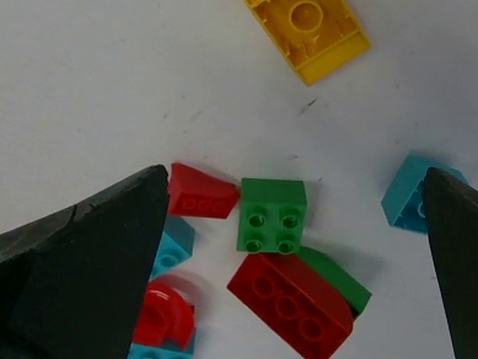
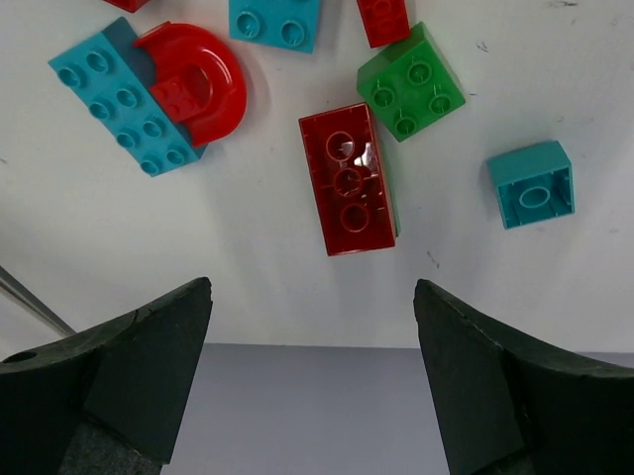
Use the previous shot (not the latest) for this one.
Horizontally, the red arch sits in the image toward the left.
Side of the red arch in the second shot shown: left.
